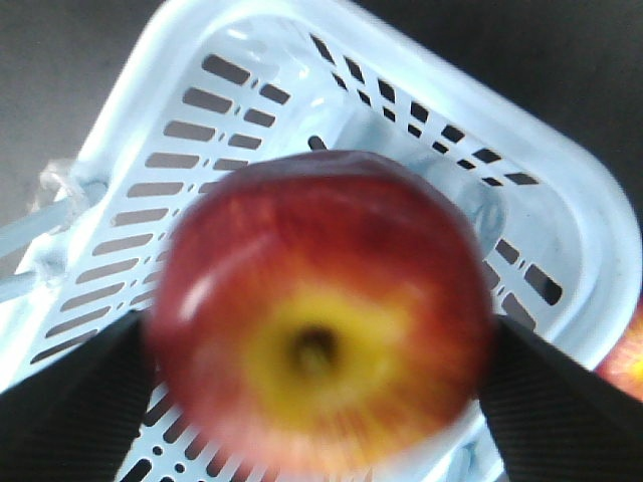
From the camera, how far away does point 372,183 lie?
10.4 cm

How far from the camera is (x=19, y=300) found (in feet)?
0.712

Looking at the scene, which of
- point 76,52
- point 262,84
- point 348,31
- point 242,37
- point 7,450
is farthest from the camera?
point 76,52

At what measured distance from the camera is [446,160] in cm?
30.5

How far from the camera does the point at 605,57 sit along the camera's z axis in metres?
0.300

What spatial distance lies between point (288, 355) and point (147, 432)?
0.237 m

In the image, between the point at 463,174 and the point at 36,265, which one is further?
the point at 463,174

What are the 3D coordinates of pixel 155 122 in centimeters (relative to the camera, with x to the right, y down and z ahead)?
(-6.8, -4.2, 20.2)

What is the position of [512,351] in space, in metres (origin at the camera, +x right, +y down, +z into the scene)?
(0.039, 0.026, 0.104)

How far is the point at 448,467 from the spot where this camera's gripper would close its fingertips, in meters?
0.113

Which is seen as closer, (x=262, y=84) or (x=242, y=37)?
(x=242, y=37)

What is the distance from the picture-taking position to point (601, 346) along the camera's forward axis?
0.563 ft

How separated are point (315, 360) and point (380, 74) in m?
0.120

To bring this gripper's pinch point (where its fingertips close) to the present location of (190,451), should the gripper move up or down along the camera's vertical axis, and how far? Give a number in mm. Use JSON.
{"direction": "down", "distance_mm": 124}

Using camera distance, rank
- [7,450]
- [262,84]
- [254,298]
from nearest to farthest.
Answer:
[7,450], [254,298], [262,84]

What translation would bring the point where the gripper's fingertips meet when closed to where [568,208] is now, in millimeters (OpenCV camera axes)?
(85, -36, 55)

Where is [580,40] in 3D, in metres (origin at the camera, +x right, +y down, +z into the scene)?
(0.153, -0.110, 0.301)

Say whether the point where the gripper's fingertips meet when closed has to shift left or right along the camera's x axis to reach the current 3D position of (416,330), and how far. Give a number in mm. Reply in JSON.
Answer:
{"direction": "right", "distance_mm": 18}

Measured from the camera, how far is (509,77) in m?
0.310

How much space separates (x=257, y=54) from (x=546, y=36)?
0.615ft

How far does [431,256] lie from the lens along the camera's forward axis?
98 mm

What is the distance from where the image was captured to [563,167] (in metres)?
0.170

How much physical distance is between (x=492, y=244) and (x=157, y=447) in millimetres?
235

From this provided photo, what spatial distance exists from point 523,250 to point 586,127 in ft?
0.357

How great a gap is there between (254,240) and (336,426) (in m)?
0.041

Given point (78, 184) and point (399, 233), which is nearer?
point (399, 233)

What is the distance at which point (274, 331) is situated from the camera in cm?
9.7
